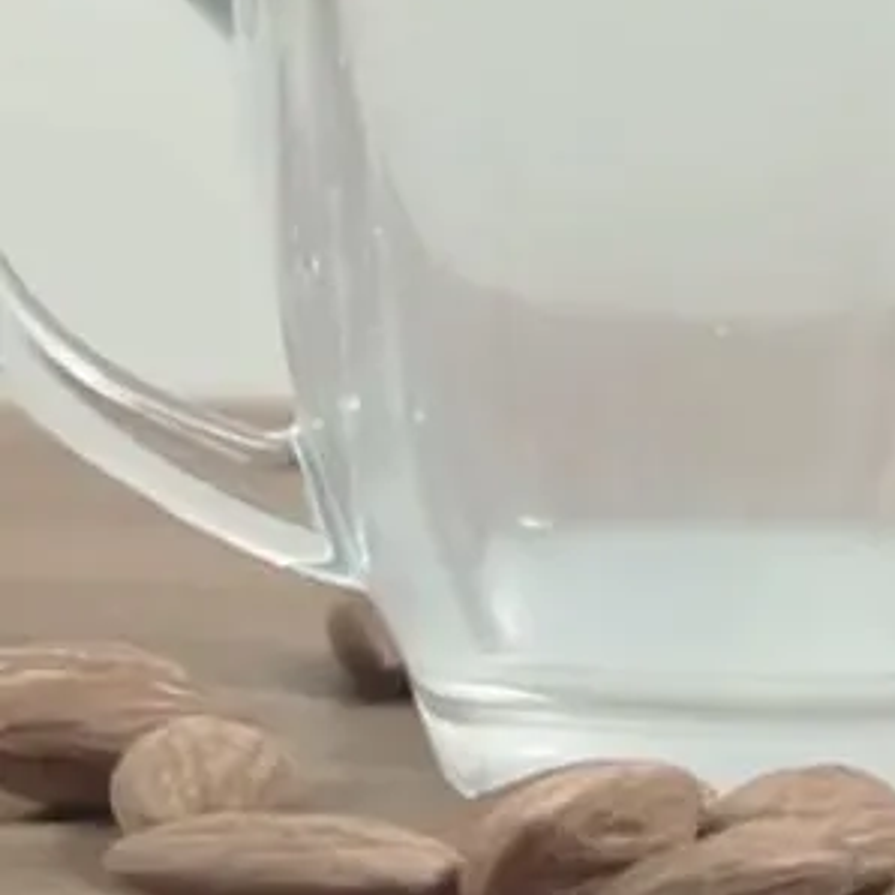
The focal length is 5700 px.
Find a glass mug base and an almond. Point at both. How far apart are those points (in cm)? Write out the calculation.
Glass mug base: at (761, 743), depth ≈ 38.8 cm
Almond: at (289, 875), depth ≈ 36.1 cm
Offset in the image plane ≈ 3.1 cm
Depth offset = 38.8 - 36.1 = 2.7 cm
Total distance = sqrt(offset in the image plane^2 + depth offset^2) = sqrt(3.1^2 + 2.7^2) = 4.1 cm
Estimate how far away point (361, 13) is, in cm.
39.7
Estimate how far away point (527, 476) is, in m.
0.393
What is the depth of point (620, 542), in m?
0.390
